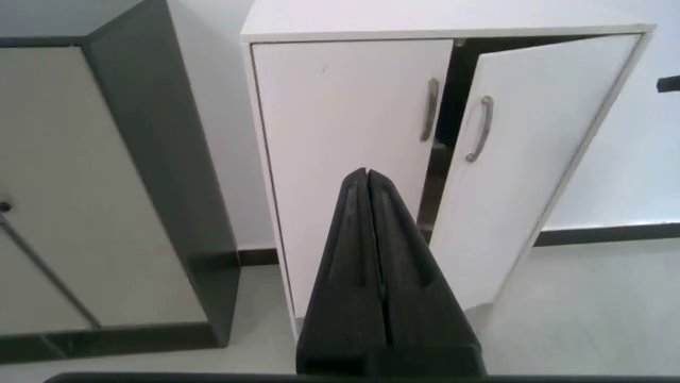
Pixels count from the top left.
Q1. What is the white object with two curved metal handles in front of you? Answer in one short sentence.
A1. It is a white two-door cabinet.

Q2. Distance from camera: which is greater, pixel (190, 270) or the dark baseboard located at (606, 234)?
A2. the dark baseboard located at (606, 234)

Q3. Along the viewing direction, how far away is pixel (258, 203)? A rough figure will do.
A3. 91 centimetres

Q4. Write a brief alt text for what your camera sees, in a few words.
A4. Robot gripper facing white cabinet, right door ajar

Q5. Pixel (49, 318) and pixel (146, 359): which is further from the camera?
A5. pixel (146, 359)

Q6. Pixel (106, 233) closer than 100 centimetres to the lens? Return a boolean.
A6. true

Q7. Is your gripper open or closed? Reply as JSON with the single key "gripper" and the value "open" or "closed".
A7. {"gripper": "closed"}

